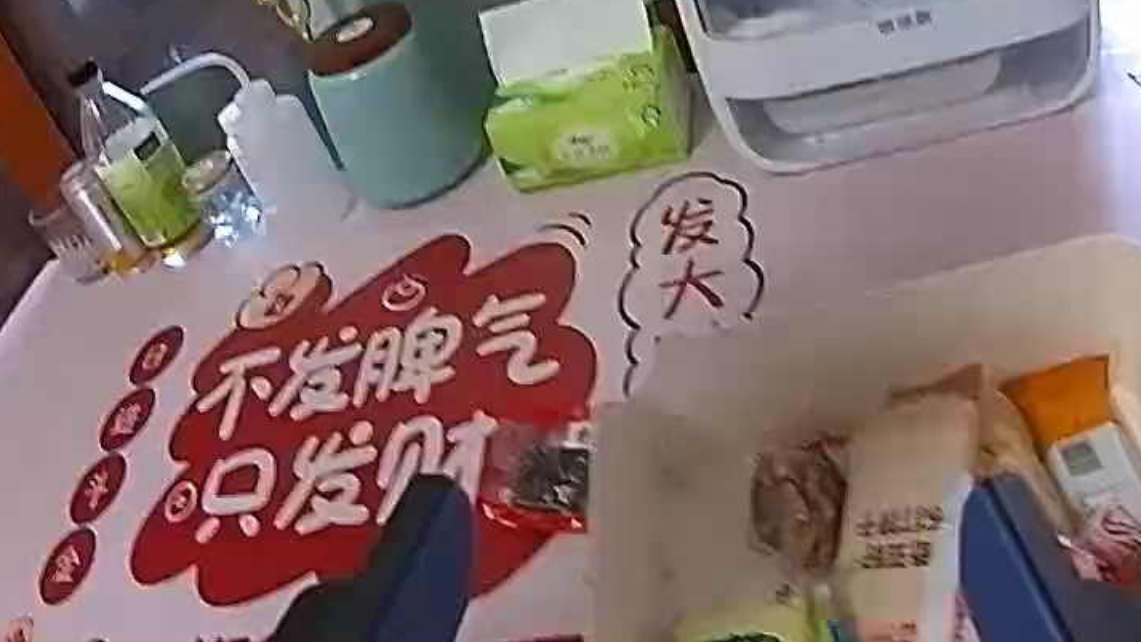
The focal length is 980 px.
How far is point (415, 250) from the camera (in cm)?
69.9
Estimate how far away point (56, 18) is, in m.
0.750
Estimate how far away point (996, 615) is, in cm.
10.0
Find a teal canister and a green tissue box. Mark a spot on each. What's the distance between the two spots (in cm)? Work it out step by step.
Teal canister: at (396, 120), depth ≈ 70.2 cm
Green tissue box: at (618, 112), depth ≈ 66.6 cm
Gap in the image plane ≈ 17.2 cm
Depth gap = 70.2 − 66.6 = 3.6 cm
Straight-line distance = √(gap in the image plane² + depth gap²) = √(17.2² + 3.6²) = 17.6 cm
